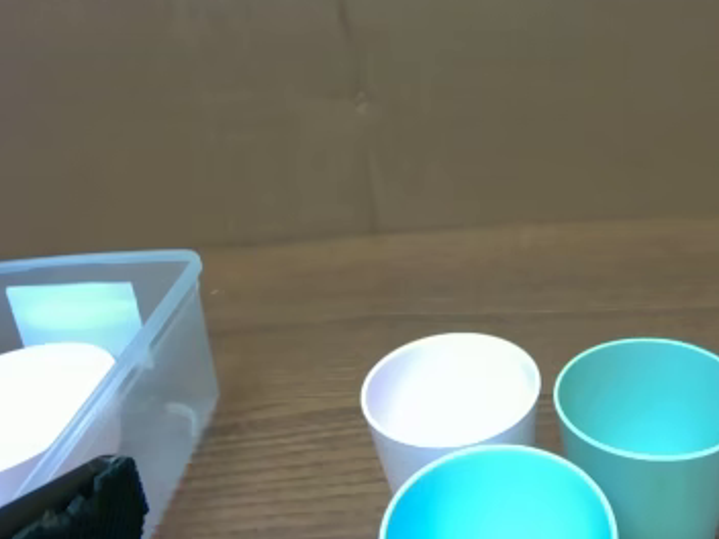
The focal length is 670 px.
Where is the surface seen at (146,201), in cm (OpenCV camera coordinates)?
(-20.2, -6.6, 66.8)

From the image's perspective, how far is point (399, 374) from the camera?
12.08 inches

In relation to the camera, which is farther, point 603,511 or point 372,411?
point 372,411

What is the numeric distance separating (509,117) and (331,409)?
1.006 ft

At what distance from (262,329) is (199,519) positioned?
183 mm

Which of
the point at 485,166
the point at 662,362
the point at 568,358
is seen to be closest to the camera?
the point at 662,362

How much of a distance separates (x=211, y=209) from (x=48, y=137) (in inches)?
6.32

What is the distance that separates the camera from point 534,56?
1.779 ft

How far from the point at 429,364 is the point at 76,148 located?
477 mm

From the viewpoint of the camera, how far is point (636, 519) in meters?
0.243

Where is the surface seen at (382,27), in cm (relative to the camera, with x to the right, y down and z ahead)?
(2.1, -20.4, 55.4)

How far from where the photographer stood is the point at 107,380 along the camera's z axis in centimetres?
30.5

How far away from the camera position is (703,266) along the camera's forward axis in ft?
1.623

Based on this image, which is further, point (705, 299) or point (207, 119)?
point (207, 119)

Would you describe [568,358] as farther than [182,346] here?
Yes

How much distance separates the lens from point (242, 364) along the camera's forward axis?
1.568 ft

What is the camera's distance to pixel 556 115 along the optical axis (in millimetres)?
561

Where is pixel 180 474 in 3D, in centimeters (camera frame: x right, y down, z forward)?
(-9.6, 11.3, 38.3)

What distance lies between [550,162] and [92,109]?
0.418m

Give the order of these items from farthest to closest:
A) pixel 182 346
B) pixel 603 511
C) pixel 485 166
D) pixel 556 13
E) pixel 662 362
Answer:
pixel 485 166, pixel 556 13, pixel 182 346, pixel 662 362, pixel 603 511

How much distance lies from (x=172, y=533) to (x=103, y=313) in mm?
149

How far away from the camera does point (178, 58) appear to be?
59.7cm

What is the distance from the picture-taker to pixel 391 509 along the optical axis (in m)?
0.226
